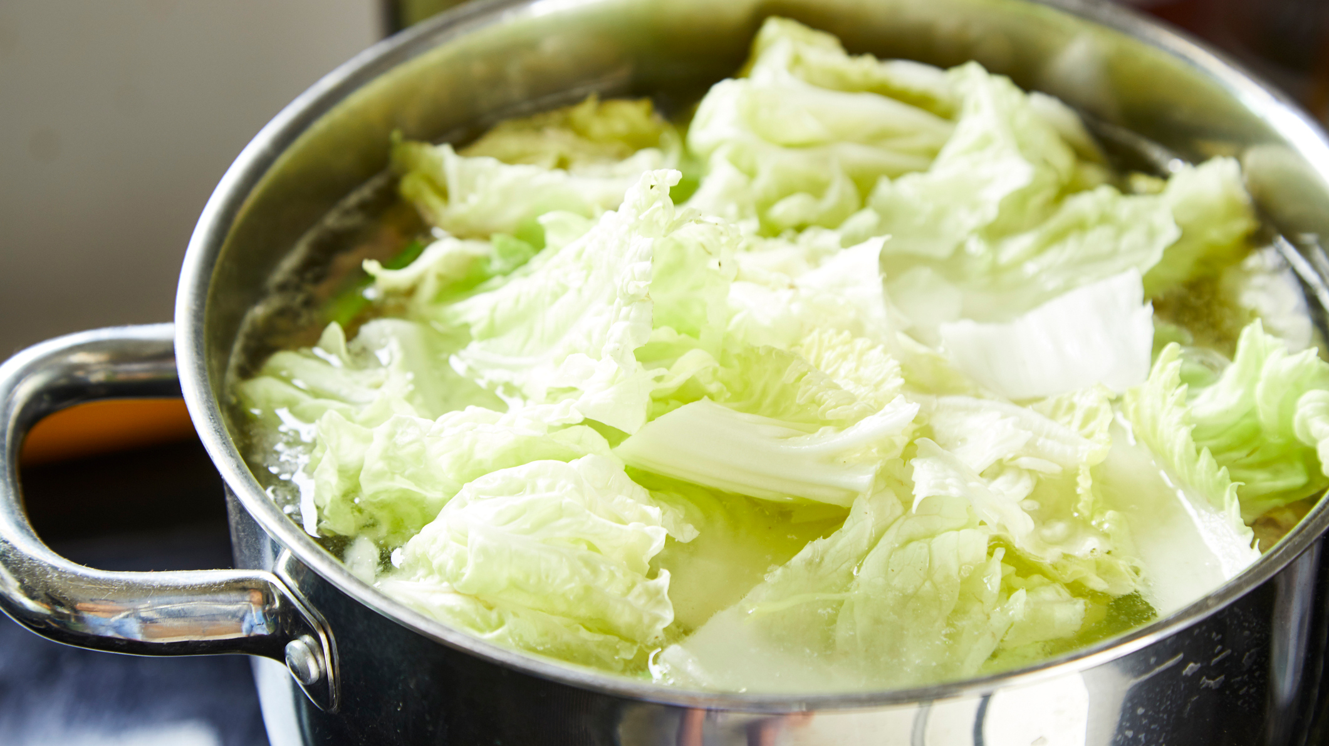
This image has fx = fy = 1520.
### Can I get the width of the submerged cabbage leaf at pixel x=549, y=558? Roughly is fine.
55 millimetres.

